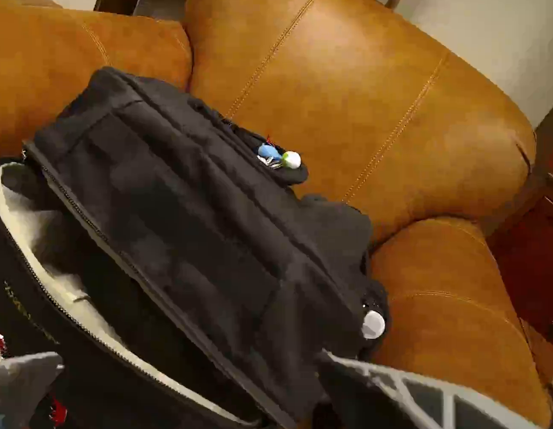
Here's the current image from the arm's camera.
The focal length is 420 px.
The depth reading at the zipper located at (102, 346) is 19.6 centimetres.
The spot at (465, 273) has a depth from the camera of 68.5 centimetres.
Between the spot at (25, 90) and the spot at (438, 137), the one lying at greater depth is the spot at (438, 137).
